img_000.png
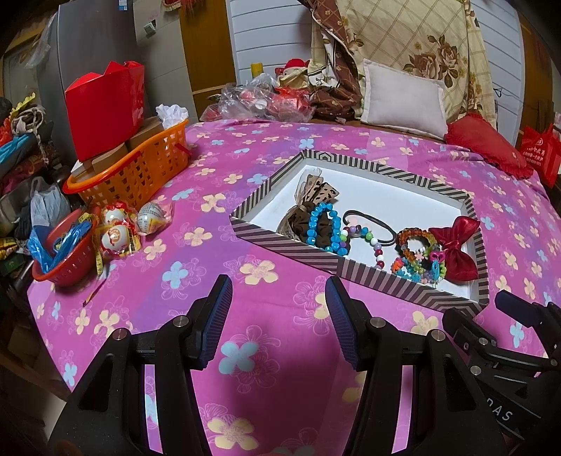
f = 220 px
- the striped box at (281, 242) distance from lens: 10 inches.
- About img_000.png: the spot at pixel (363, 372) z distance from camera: 6 inches.
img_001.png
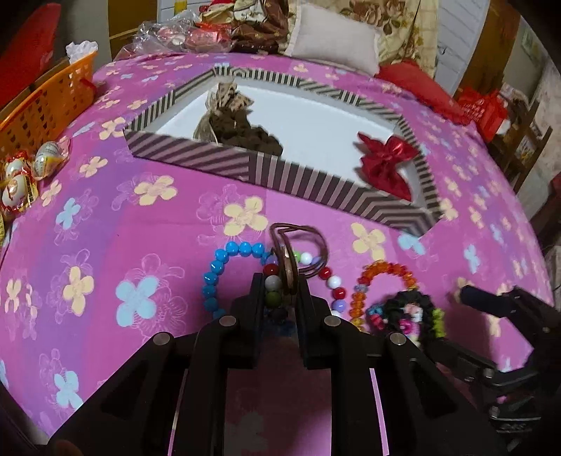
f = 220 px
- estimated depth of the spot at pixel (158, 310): 5 inches.
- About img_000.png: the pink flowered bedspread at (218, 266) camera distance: 10 inches.
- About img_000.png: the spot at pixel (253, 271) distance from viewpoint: 10 inches.
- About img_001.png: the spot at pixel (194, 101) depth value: 11 inches.
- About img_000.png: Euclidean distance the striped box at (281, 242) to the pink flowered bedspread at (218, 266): 3 inches.
